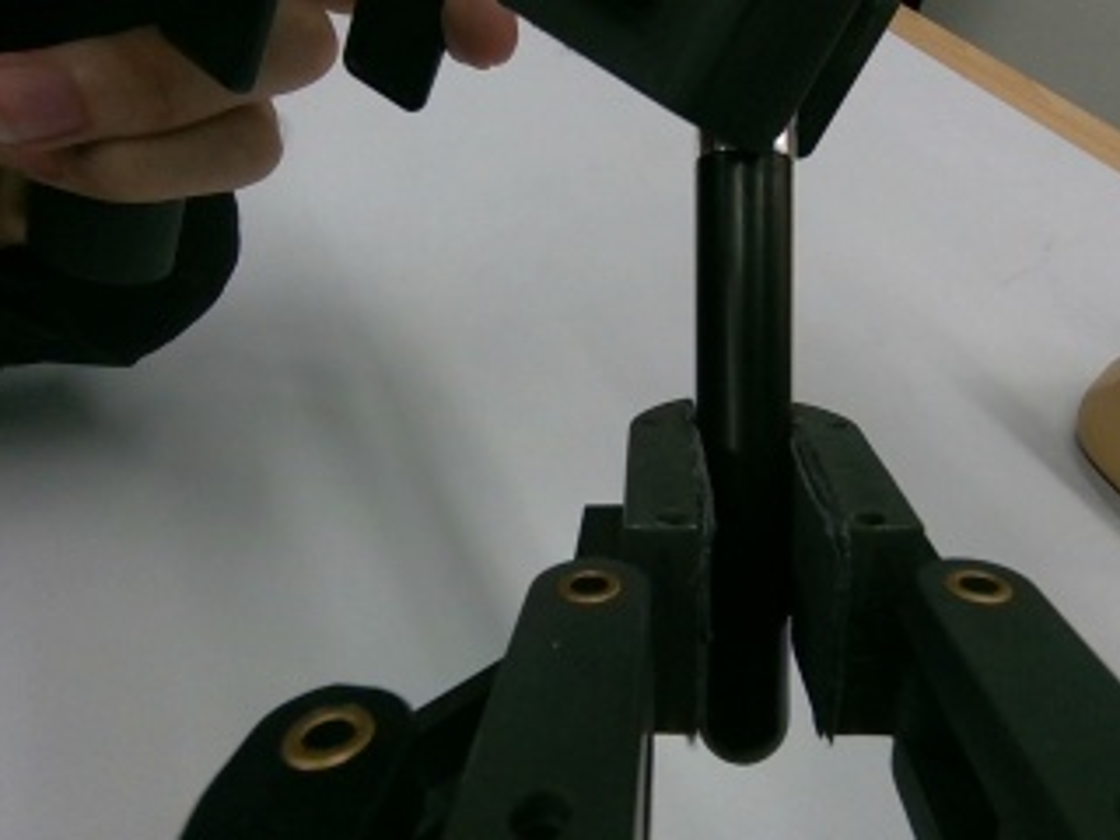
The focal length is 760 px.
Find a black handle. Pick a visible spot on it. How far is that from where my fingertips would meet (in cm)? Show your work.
Where the fingertips would meet: pixel (730, 464), depth ≈ 11.2 cm
Black handle: pixel (743, 404), depth ≈ 8.0 cm
Ahead = object depth - fingertip depth = 8.0 - 11.2 = -3.2 cm
Right of the fingertips ≈ -0.1 cm
Down from the fingertips ≈ -0.8 cm
Distance = sqrt(ahead^2 + right^2 + down^2) = sqrt((-3.2)^2 + (-0.1)^2 + (-0.8)^2) = 3.3 cm
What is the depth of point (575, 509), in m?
0.22
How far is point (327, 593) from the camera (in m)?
0.20
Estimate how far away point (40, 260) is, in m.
0.17
